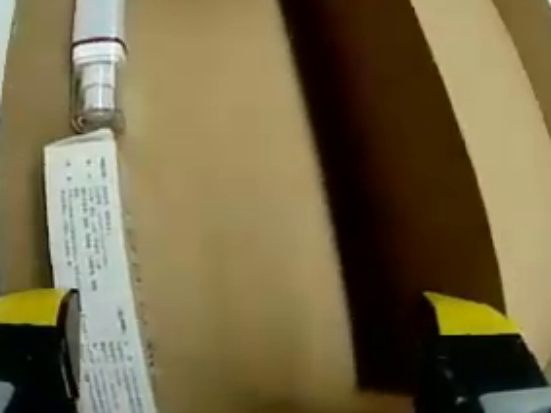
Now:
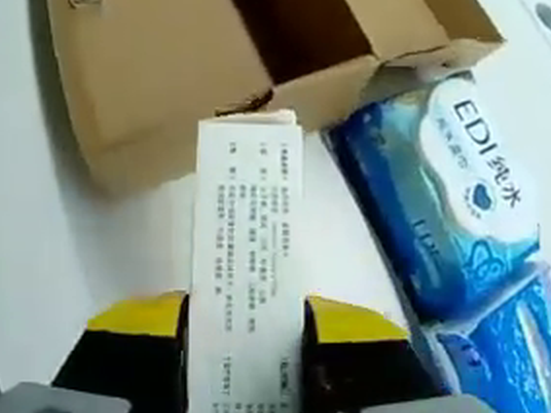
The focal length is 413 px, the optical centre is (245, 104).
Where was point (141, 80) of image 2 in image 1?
[155, 281]
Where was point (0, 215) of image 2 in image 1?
out of view
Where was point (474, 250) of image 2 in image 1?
out of view
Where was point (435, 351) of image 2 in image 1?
out of view
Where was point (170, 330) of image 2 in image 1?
on the gripper
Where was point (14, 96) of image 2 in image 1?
out of view
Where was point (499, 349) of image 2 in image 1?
out of view
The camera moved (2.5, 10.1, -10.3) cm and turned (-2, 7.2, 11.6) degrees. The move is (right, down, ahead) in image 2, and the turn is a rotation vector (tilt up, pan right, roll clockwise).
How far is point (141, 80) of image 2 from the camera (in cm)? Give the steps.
Match in image 1: (155, 281)
Lens distortion: too large to triangulate
Depth ≈ 27.6 cm
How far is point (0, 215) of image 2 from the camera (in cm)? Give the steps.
Match in image 1: out of view, so can't triangulate
Depth ≈ 22.6 cm
